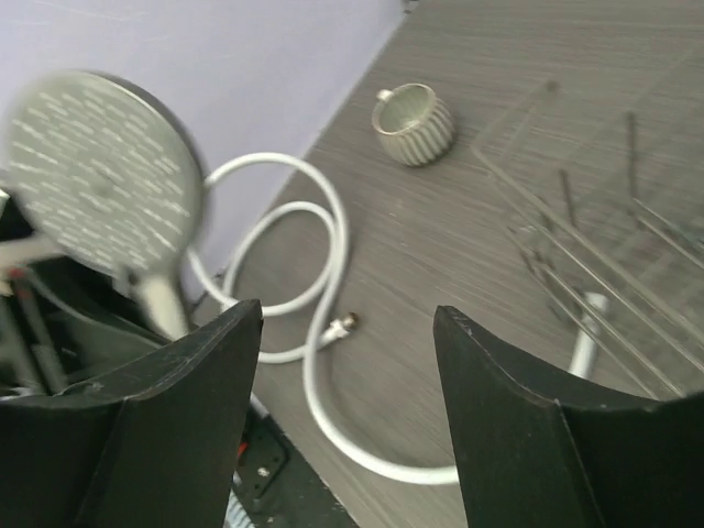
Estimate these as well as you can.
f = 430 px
Seen from the camera, the spot at column 149, row 140 lies at a depth of 8.8 inches.
The offset in depth of the spot at column 648, row 57 relative to the spot at column 600, row 395 is 16.4 inches.
From the viewpoint, the spot at column 380, row 165 is farther than the spot at column 138, row 204 by approximately 16.1 inches.
Between the spot at column 583, row 288 and the spot at column 260, row 272, the lens is nearest to the spot at column 583, row 288.
